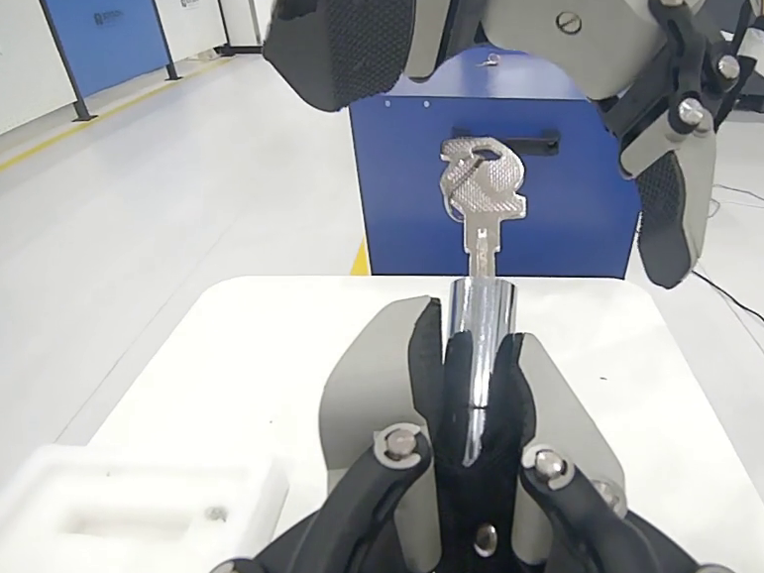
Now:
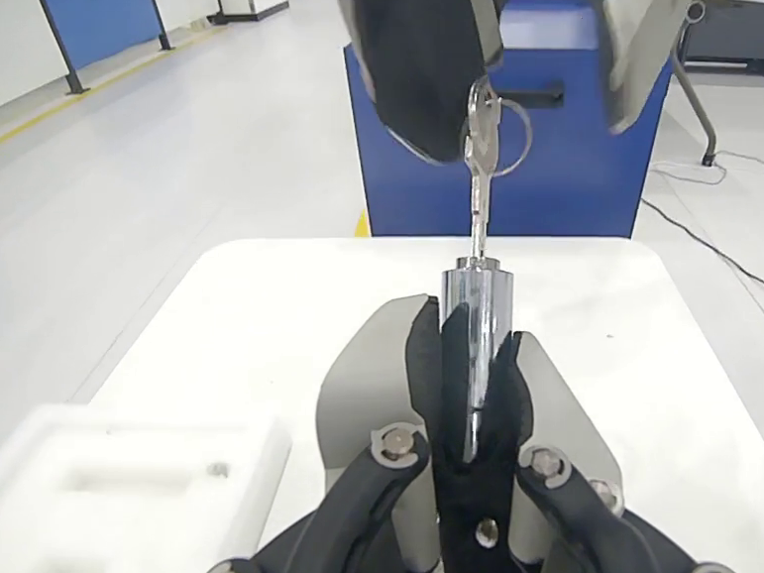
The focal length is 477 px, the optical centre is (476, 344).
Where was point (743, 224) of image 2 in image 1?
[737, 256]
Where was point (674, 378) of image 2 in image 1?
[666, 420]
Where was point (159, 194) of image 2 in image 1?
[161, 221]
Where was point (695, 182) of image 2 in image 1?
hidden
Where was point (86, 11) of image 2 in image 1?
[96, 41]
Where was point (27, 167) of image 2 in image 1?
[31, 191]
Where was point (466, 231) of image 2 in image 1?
[463, 269]
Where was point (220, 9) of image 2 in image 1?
[227, 41]
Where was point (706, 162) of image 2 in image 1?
hidden
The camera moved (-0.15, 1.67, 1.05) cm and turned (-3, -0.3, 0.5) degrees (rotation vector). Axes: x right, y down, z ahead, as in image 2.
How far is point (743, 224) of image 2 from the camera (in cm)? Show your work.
In image 1: (737, 256)
Lens distortion: small
Corrected for the turn = (737, 256) rotated by (3, 0.3, -0.5) degrees = (742, 227)
Parallax in y = 227 - 224 = 3 px, too small to triangulate
Depth ≈ 196.4 cm
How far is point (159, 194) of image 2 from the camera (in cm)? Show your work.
In image 1: (161, 221)
Lens distortion: too large to triangulate
Depth ≈ 207.7 cm
